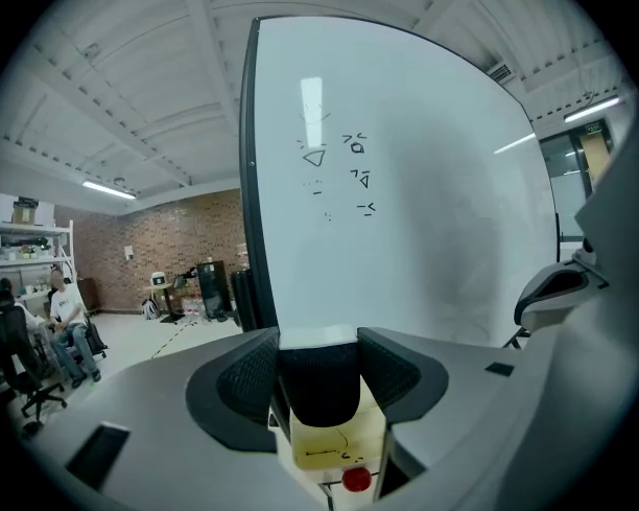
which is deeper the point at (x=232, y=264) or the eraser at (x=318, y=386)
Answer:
point at (x=232, y=264)
